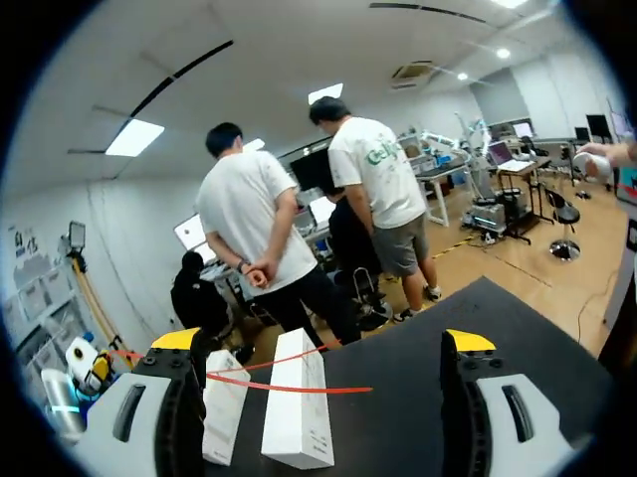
what is distance of the surface at <461, 175> to the camera
a. 1.97 meters b. 4.07 meters c. 0.95 meters
Answer: b
does the surface at <466, 357> sit further than 0.13 meters away from the lens
a. No b. Yes
Answer: a
Distance of the surface at <321, 103> from the lens?
a. 0.88 meters b. 0.51 meters c. 0.18 meters d. 0.30 meters
Answer: a
What is the range offset of the surface at <185, 145> behind the surface at <314, 202>?
a. 0.38 meters b. 0.23 meters c. 0.62 meters
Answer: a
How much distance separates the camera from the surface at <339, 261>?
a. 0.35 meters b. 0.69 meters c. 2.66 meters d. 1.36 meters
Answer: d
